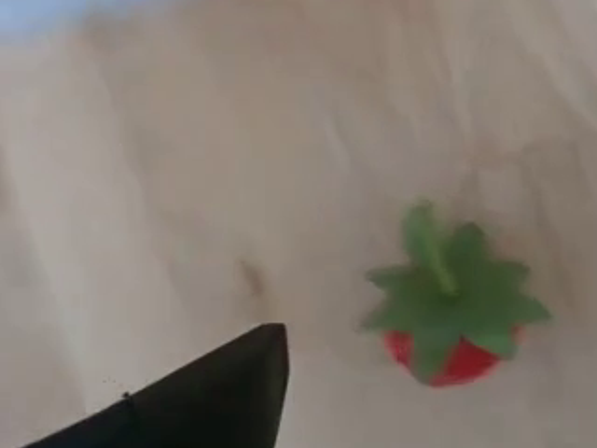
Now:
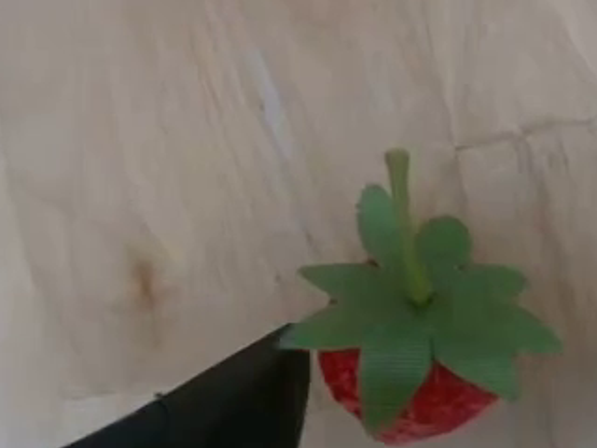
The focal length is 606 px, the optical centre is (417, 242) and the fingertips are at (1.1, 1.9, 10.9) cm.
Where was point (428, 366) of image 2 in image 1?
[458, 341]
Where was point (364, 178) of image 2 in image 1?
[408, 192]
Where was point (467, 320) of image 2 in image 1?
[484, 305]
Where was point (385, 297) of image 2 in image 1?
[425, 294]
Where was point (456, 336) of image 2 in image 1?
[477, 318]
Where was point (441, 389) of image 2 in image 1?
[467, 356]
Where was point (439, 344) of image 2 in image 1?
[465, 325]
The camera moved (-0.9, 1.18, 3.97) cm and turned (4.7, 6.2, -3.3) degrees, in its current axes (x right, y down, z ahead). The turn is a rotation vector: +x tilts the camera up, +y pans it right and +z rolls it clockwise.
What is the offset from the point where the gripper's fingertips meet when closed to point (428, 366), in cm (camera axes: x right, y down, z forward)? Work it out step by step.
Same point in image 1: (458, 341)
Lens distortion: small
Corrected for the turn = (458, 341) rotated by (-4.7, -6.2, 3.3) degrees = (385, 393)
Shift in x = 385 - 428 = -43 px
Pixels from centre = 385 - 417 = -32 px
Depth = (focal length · move right - pixels from centre · move ahead) / shift = (606 · (-0.9) - (-32) · 3.97) / (-43) = (-545.4 - (-127.04)) / (-43) = -418.36 / (-43) = 9.7 cm
Right of the camera = (x - centre x) · depth / focal length = (428 - 417) · 9.7 / 606 = 0.2 cm
Down from the camera = (y - centre y) · depth / focal length = (366 - 242) · 9.7 / 606 = 2.0 cm
Offset = (right, down, depth) - fingertips = (0.2, 2.0, 9.7) - (1.1, 1.9, 10.9) = (-0.9, 0.1, -1.2) cm
If I closed now, would that point be between the fingertips? yes
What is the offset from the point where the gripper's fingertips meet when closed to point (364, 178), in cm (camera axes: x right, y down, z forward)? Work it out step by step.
Same point in image 1: (408, 192)
Lens distortion: small
Corrected for the turn = (408, 192) rotated by (-4.7, -6.2, 3.3) degrees = (344, 239)
Shift in y = 239 - 178 = 61 px
Pixels from centre = 239 - 242 = -3 px
Depth = (focal length · move down - pixels from centre · move ahead) / shift = (606 · 1.18 - (-3) · 3.97) / 61 = (715.08 - (-11.91)) / 61 = 726.99 / 61 = 11.9 cm
Right of the camera = (x - centre x) · depth / focal length = (364 - 417) · 11.9 / 606 = -1.0 cm
Down from the camera = (y - centre y) · depth / focal length = (178 - 242) · 11.9 / 606 = -1.3 cm
Offset = (right, down, depth) - fingertips = (-1.0, -1.3, 11.9) - (1.1, 1.9, 10.9) = (-2.1, -3.2, 1.0) cm
If I closed now, would that point be between the fingertips? no
